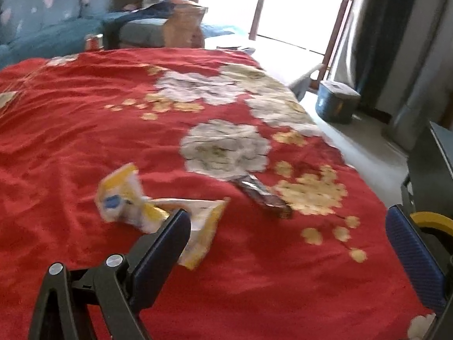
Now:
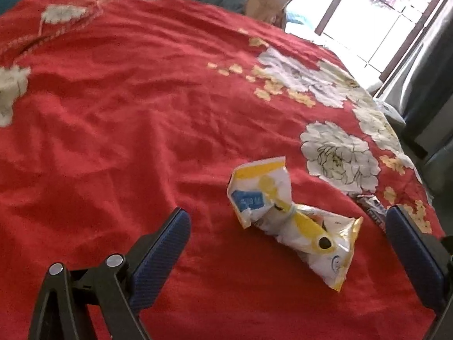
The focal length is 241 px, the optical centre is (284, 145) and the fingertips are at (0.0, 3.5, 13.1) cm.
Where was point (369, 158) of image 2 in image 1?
[257, 140]
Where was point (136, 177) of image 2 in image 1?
[50, 206]
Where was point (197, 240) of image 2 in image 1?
[89, 241]
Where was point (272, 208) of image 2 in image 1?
[126, 205]
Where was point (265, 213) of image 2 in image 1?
[123, 210]
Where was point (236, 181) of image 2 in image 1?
[106, 191]
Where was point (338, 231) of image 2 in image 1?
[200, 214]
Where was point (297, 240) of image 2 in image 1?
[149, 227]
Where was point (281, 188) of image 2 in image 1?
[133, 187]
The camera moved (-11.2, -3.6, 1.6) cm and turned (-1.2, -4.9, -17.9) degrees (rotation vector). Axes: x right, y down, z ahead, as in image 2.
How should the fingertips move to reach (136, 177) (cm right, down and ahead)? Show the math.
In image 1: (50, 206)
Lens distortion: too large to triangulate
Depth by eye ≈ 14.1 cm
Right of the camera ≈ -10.1 cm
Down from the camera ≈ 2.1 cm
Offset = (right, down, depth) - fingertips = (-10.1, 2.1, 14.1) - (0.0, 3.5, 13.1) = (-10.1, -1.4, 1.0) cm
Between the fingers? no
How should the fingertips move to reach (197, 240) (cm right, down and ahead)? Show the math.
In image 1: (89, 241)
Lens distortion: too large to triangulate
Depth by eye ≈ 13.6 cm
Right of the camera ≈ -5.5 cm
Down from the camera ≈ 6.0 cm
Offset = (right, down, depth) - fingertips = (-5.5, 6.0, 13.6) - (0.0, 3.5, 13.1) = (-5.5, 2.5, 0.5) cm
Between the fingers? no
